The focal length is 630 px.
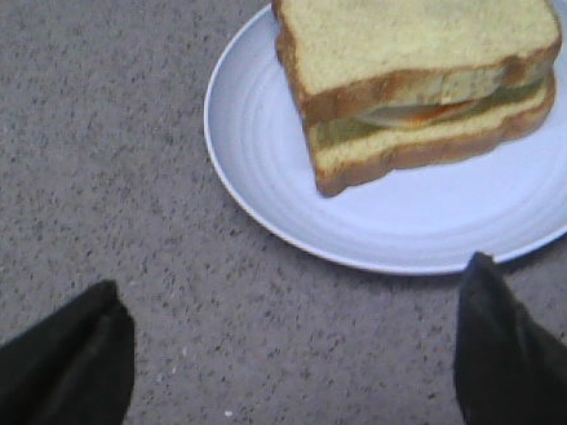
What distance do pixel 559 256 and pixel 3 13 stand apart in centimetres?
41.4

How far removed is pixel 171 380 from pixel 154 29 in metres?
0.249

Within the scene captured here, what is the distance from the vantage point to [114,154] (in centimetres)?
37.8

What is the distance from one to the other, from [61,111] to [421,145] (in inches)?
8.98

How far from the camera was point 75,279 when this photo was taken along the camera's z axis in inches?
13.16

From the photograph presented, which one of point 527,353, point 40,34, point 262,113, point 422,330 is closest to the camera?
point 527,353

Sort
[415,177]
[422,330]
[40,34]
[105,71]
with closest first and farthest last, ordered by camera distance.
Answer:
[422,330] < [415,177] < [105,71] < [40,34]

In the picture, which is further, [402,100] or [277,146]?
[277,146]

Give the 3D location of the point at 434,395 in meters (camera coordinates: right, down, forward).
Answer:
(0.065, 0.079, 0.274)

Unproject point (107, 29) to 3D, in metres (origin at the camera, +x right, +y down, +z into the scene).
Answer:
(-0.122, -0.128, 0.443)

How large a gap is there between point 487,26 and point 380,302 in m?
0.148

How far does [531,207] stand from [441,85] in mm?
76

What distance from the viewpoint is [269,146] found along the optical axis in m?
0.353

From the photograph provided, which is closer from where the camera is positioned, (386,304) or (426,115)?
(386,304)

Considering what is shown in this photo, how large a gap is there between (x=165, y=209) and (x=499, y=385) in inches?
10.78

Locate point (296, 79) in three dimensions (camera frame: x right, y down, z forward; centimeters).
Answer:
(0.6, -6.5, 30.6)

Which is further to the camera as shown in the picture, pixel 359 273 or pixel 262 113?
pixel 262 113

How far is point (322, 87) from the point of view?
0.957ft

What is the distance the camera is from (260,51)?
37.9 cm

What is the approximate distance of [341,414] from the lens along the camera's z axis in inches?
10.90

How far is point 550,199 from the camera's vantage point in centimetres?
30.9

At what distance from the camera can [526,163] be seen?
1.072 ft

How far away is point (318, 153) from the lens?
0.324 metres
